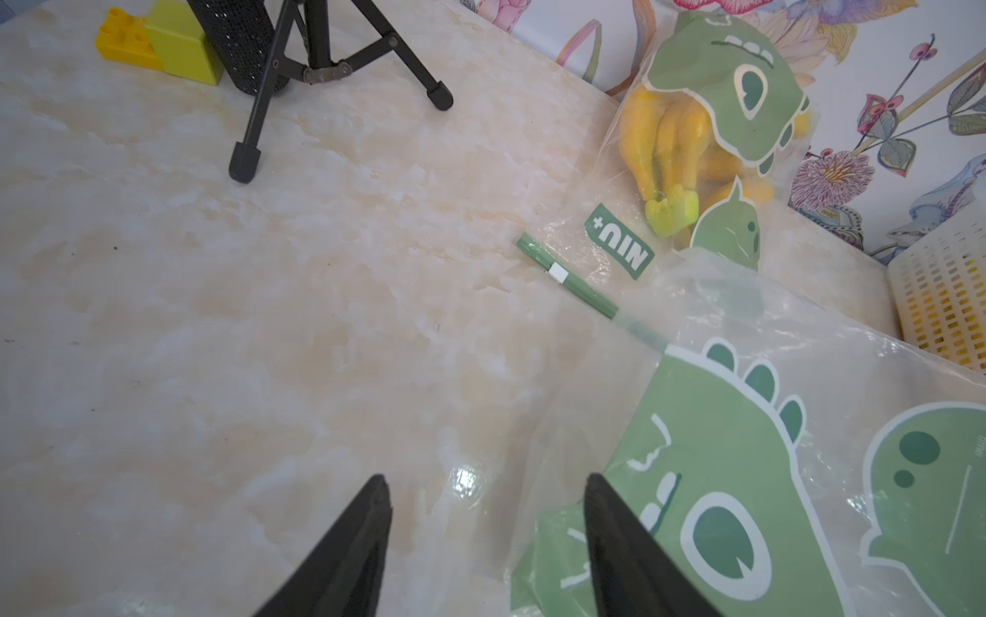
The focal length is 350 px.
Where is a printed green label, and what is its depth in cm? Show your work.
Position in the image: (611, 234)
Endpoints: (590, 215), (646, 267)
Size in pixels = sqrt((646 - 590)^2 + (267 - 215)^2) = 76 px
Real size ≈ 6.1 cm
Distance = focal length * real size / size in pixels = 350 * 6.1 / 76 = 28.1 cm
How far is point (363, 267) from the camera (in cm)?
22.2
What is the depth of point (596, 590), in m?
0.085
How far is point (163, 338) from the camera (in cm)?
17.3
